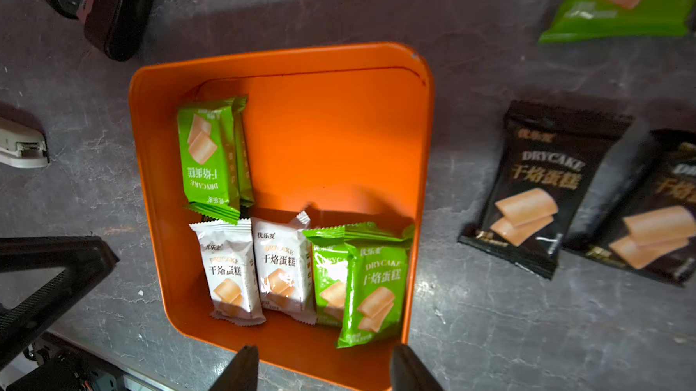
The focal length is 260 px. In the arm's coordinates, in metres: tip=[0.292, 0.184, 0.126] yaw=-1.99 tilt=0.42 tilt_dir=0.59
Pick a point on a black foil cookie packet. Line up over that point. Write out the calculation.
Black foil cookie packet: pixel (558, 141)
Where the gripper would land: (367, 268)
Offset right in the picture ≈ 0.092 m
Offset up in the picture ≈ 0.073 m
Picture right, in the arm's axes = (cos(yaw), sin(yaw)) = (cos(-1.99), sin(-1.99)) = (-0.407, -0.913)
Picture up, in the arm's axes = (-sin(yaw), cos(yaw)) = (0.913, -0.407)
Move = offset right · picture right + offset up · picture up = 0.092 · (-0.407, -0.913) + 0.073 · (0.913, -0.407) = (0.029, -0.114) m
Goal = tip + move = (0.292, 0.184) + (0.029, -0.114) = (0.321, 0.070) m
Length of the move = √(0.029² + (-0.114)²) = 0.118 m
Lined up already (within 0.02 m)? 0.118 ≥ 0.02, so no
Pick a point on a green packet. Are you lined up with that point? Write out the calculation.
Green packet: pixel (376, 251)
Where the gripper would land: (367, 268)
Offset right in the picture ≈ 0.004 m
Offset up in the picture ≈ 0.010 m
Picture right, in the arm's axes = (cos(yaw), sin(yaw)) = (cos(-1.99), sin(-1.99)) = (-0.407, -0.913)
Picture up, in the arm's axes = (-sin(yaw), cos(yaw)) = (0.913, -0.407)
Move = offset right · picture right + offset up · picture up = 0.004 · (-0.407, -0.913) + 0.010 · (0.913, -0.407) = (0.008, -0.008) m
Goal = tip + move = (0.292, 0.184) + (0.008, -0.008) = (0.300, 0.176) m
Length of the move = √(0.008² + (-0.008)²) = 0.011 m
Lined up (within 0.02 m)? 0.011 < 0.02, so yes
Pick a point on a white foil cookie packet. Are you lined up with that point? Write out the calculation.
White foil cookie packet: pixel (225, 240)
Where the gripper would land: (367, 268)
Offset right in the picture ≈ -0.116 m
Offset up in the picture ≈ 0.001 m
Picture right, in the arm's axes = (cos(yaw), sin(yaw)) = (cos(-1.99), sin(-1.99)) = (-0.407, -0.913)
Picture up, in the arm's axes = (-sin(yaw), cos(yaw)) = (0.913, -0.407)
Move = offset right · picture right + offset up · picture up = -0.116 · (-0.407, -0.913) + 0.001 · (0.913, -0.407) = (0.048, 0.106) m
Goal = tip + move = (0.292, 0.184) + (0.048, 0.106) = (0.340, 0.290) m
Length of the move = √(0.048² + 0.106²) = 0.116 m
Lined up (within 0.02 m)? 0.116 ≥ 0.02, so no
